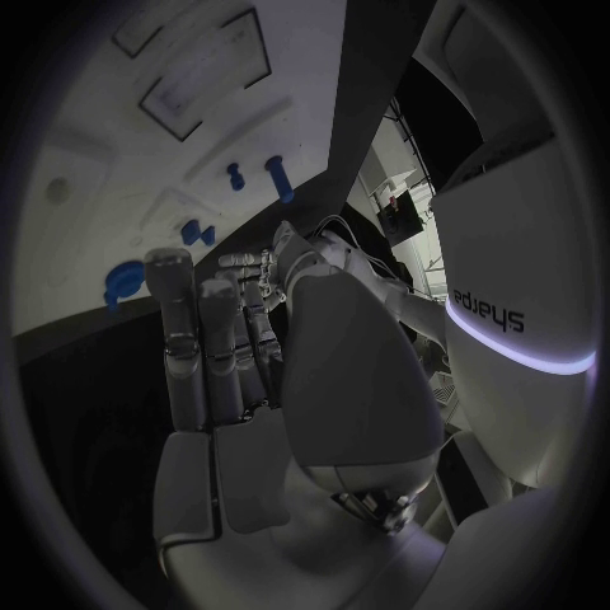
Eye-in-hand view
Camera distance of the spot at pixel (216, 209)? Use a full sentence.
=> In this image, the depth of the spot at pixel (216, 209) is roughly 18.8 centimeters.
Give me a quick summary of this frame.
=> A wrist fisheye view of a grey robot hand in front of a white surface with several blue parts, with the robot's body marked 'sharpa' on the right.
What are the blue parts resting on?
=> They're on a white work surface.
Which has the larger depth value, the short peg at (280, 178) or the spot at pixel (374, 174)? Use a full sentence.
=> Seen from the camera, of the short peg at (280, 178) and the spot at pixel (374, 174) the further one is the spot at pixel (374, 174).
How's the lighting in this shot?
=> Dim, with dark vignetted edges.
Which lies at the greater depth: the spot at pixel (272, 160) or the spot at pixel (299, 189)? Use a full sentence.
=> Of the spot at pixel (272, 160) and the spot at pixel (299, 189), the one farther from the camera is the spot at pixel (299, 189).
